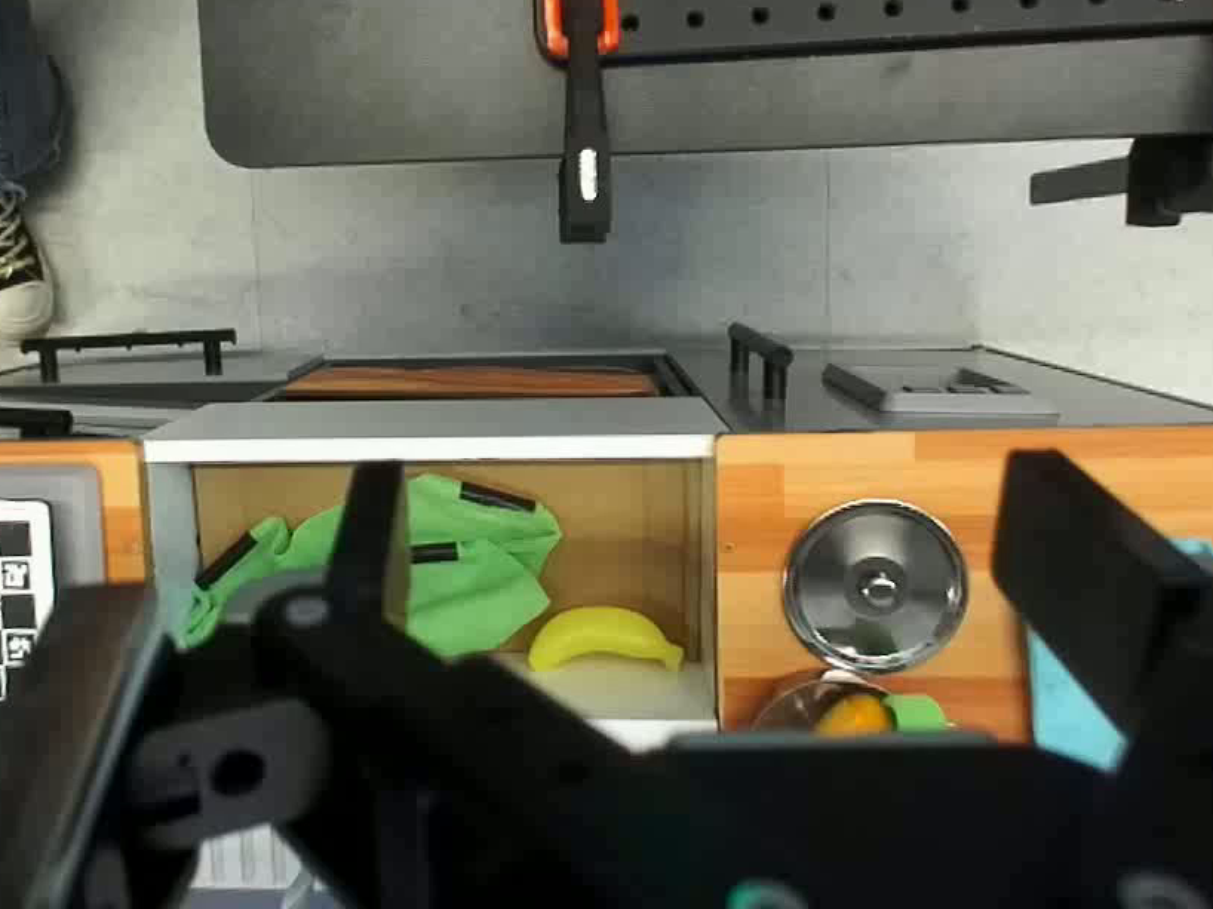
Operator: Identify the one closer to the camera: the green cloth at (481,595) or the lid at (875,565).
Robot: lid
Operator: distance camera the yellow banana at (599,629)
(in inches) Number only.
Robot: 27.5
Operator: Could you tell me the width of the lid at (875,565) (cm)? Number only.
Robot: 9.4
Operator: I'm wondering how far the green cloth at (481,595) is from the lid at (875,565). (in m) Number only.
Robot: 0.236
